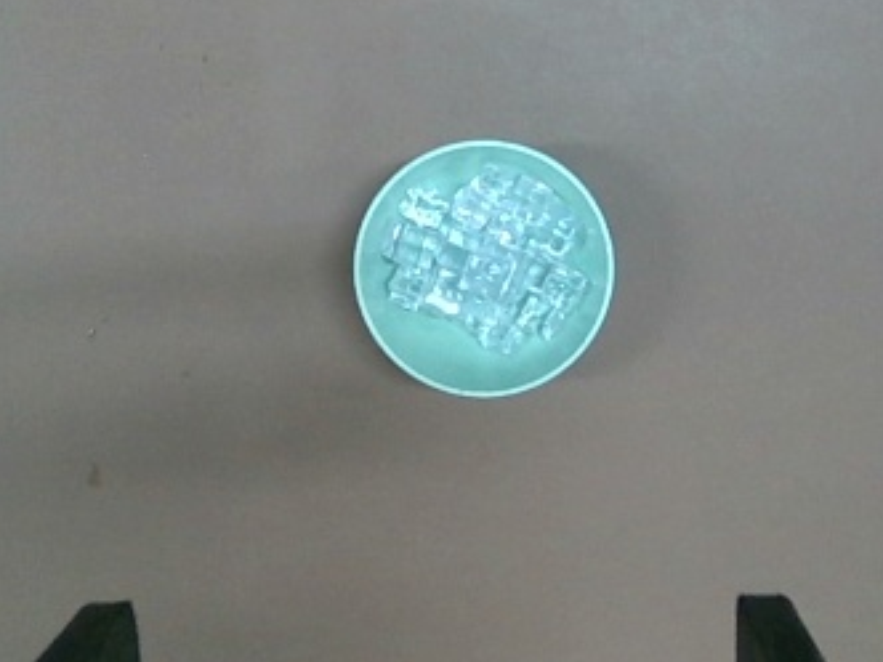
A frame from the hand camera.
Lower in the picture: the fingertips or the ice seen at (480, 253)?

The fingertips.

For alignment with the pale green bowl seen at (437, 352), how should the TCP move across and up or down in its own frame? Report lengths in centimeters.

2.3 centimetres left, then 4.5 centimetres down.

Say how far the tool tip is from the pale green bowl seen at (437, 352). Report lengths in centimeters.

Approximately 39.8 centimetres.

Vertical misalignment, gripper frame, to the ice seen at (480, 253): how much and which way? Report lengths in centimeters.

0.8 centimetres up.

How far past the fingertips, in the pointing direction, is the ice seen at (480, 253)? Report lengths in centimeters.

Approximately 39.8 centimetres.

